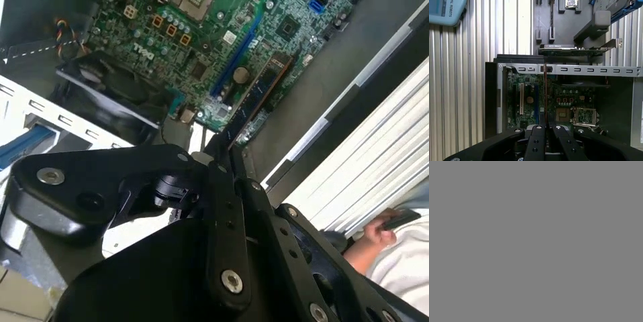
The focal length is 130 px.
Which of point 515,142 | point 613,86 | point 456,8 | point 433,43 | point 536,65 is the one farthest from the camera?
point 433,43

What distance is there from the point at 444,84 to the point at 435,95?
44 mm

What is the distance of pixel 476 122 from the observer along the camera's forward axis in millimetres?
388

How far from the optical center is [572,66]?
0.711 ft

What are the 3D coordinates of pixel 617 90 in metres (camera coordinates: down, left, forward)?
(0.018, -0.175, 0.281)

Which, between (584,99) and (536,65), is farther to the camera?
(584,99)

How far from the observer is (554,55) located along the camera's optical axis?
0.352 m

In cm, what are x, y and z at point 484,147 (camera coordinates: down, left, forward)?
(4.3, 3.4, 8.6)

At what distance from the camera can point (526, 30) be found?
0.380m

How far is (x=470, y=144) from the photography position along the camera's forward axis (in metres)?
0.391

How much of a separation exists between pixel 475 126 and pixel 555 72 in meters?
0.309

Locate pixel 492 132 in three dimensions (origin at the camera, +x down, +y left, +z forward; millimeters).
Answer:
(84, 74, 221)

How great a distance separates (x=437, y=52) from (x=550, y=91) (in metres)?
0.346

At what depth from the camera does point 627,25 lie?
0.384 meters

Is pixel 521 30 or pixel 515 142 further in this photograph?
pixel 521 30

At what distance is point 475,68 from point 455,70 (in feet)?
0.199

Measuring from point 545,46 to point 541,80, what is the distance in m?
0.103

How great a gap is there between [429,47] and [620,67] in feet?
1.582

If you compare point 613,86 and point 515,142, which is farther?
point 613,86

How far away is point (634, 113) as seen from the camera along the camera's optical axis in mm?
238

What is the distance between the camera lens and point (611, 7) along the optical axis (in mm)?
288

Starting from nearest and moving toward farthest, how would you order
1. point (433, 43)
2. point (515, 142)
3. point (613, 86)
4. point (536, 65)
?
point (515, 142) → point (536, 65) → point (613, 86) → point (433, 43)

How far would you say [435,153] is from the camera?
1.288ft
